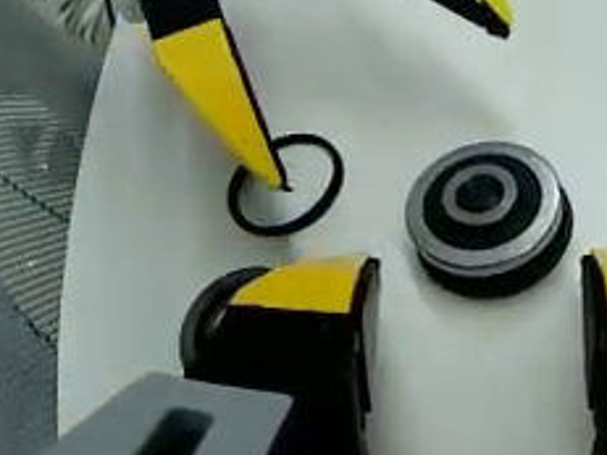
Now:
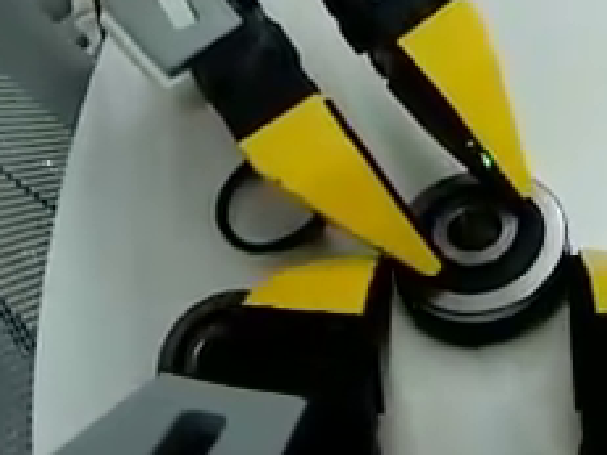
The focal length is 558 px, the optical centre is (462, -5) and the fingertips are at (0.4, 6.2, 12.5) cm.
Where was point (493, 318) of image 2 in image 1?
[494, 272]
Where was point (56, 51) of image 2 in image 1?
[63, 47]
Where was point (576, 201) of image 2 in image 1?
[581, 197]
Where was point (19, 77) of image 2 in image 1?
[19, 79]
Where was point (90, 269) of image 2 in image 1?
[109, 256]
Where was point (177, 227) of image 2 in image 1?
[190, 211]
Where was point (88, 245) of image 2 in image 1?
[105, 233]
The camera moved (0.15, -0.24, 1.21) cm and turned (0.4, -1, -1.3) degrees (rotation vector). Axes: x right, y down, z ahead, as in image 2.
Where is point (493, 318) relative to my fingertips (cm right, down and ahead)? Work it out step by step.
Same point in image 1: (494, 272)
Lens distortion: too large to triangulate
Estimated depth ≈ 10.5 cm
Right of the camera ≈ 0.7 cm
Down from the camera ≈ 6.9 cm
From the fingertips = (right, down, depth) − fingertips = (0.7, 6.9, 10.5) − (0.4, 6.2, 12.5) = (0.3, 0.7, -2.0) cm
Would the fingertips close on that exact spot? yes
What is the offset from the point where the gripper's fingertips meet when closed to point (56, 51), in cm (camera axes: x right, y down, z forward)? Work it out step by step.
Same point in image 1: (63, 47)
Lens distortion: too large to triangulate
Estimated depth ≈ 25.5 cm
Right of the camera ≈ -23.1 cm
Down from the camera ≈ 3.2 cm
From the fingertips = (right, down, depth) − fingertips = (-23.1, 3.2, 25.5) − (0.4, 6.2, 12.5) = (-23.5, -3.0, 13.0) cm
Would the fingertips close on that exact spot? no
